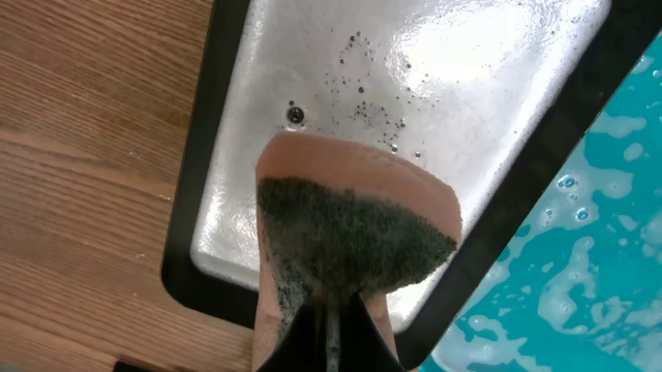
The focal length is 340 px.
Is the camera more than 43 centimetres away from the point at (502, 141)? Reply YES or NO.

NO

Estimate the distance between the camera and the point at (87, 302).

28.8 centimetres

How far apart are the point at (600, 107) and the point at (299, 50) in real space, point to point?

15.8 centimetres

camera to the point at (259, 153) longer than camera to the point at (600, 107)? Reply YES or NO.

YES

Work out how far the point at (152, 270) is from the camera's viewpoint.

27.0 centimetres

